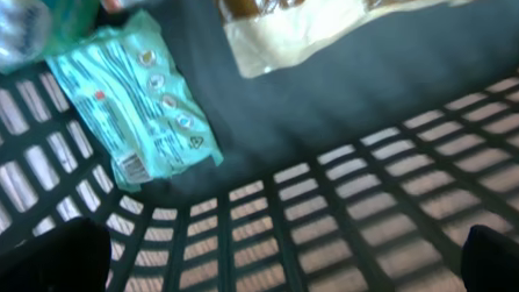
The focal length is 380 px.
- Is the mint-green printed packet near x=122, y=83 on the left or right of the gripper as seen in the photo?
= left
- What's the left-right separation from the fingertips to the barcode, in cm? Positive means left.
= 10.7
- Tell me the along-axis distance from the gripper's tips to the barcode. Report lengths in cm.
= 15.0
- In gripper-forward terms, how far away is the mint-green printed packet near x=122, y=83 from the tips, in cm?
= 16.1
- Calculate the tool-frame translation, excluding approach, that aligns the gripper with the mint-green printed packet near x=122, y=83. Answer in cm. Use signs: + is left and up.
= [10.8, -2.4]
